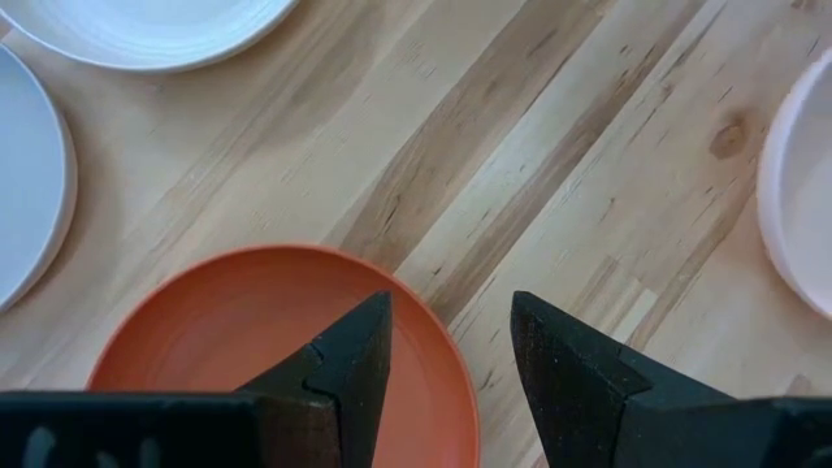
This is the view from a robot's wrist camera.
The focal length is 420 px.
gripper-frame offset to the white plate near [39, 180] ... 0.228 m to the left, 0.005 m up and 0.138 m forward
